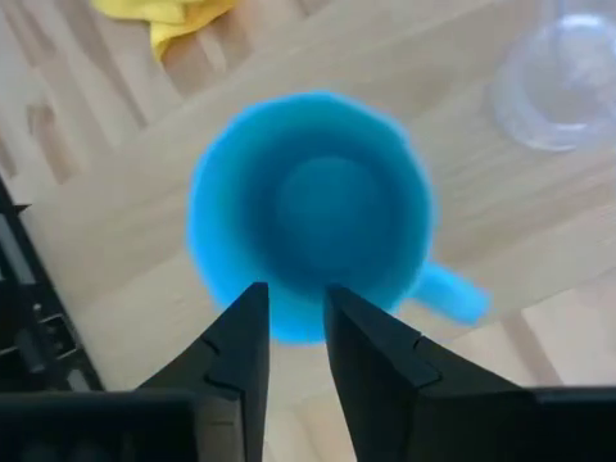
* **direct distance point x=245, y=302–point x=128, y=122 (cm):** 39
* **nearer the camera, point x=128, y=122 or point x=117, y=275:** point x=117, y=275
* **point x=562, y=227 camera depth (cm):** 23
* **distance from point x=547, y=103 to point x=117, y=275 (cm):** 27
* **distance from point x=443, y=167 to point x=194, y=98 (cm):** 15
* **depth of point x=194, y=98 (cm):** 25
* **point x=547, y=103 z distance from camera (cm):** 22
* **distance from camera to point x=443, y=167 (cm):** 23
